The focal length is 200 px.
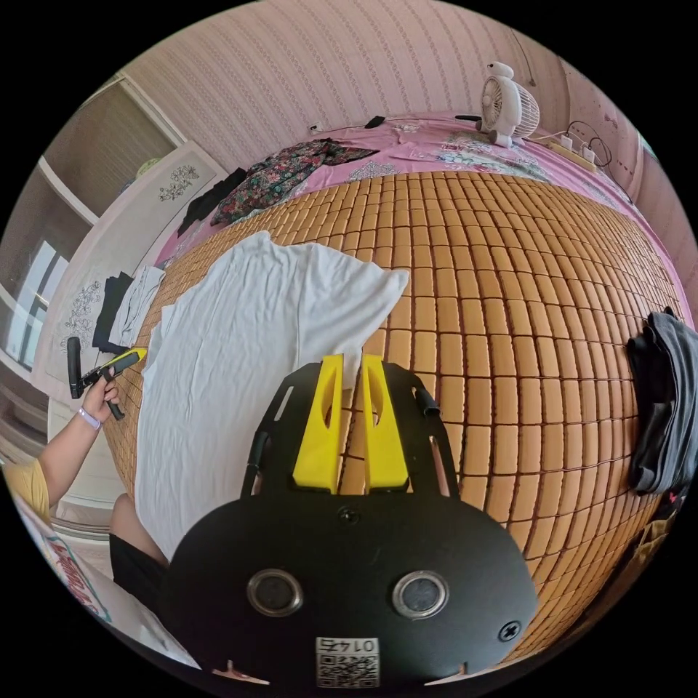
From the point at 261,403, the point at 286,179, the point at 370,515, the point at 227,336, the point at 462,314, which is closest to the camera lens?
the point at 370,515

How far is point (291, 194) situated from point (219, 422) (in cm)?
50.7

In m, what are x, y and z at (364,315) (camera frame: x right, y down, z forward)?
(0.015, -0.039, 0.194)

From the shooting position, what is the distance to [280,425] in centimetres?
7.4

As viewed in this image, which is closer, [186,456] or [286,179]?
[186,456]

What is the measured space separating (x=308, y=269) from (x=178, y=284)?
1.660 feet

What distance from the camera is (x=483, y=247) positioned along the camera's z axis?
180 mm

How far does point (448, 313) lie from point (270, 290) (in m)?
0.224

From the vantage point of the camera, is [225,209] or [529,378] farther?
[225,209]

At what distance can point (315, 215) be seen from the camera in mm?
304

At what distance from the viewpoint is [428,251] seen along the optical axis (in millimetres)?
201

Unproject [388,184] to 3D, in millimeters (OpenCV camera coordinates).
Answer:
(70, -302, 281)

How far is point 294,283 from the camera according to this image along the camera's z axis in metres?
0.244

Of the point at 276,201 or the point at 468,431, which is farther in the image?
the point at 276,201

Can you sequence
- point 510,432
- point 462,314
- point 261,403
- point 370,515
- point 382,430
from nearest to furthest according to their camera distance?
point 370,515 → point 382,430 → point 510,432 → point 462,314 → point 261,403

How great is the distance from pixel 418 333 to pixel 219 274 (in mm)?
384

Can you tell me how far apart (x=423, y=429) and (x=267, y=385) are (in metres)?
0.176

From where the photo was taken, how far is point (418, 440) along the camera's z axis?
0.068 metres

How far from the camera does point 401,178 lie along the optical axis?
0.914 ft

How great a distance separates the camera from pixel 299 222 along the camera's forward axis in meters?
0.311

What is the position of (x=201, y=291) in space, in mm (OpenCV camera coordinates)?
(-307, -133, 345)

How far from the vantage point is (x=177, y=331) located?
1.087 ft

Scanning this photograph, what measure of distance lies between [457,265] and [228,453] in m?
0.323
